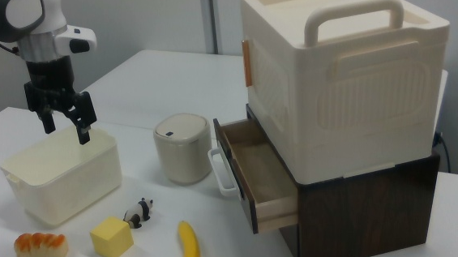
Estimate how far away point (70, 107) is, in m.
0.90
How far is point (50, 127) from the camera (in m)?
0.97
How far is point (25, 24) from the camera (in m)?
0.73
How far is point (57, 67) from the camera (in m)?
0.84
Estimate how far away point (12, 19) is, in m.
0.71
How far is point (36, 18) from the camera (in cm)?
75.0
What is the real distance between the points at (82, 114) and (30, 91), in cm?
12.9
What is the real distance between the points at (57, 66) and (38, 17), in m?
0.11
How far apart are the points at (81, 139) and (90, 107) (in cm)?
6.8
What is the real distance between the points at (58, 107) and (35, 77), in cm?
6.8
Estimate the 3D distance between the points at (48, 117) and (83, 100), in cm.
12.7
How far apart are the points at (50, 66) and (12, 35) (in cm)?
11.3
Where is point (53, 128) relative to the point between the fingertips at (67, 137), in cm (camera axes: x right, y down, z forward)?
-3.5, -1.9, 2.1
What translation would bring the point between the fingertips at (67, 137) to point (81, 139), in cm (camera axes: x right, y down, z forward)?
3.6, 0.5, -3.7
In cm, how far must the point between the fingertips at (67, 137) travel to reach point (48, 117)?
5.5
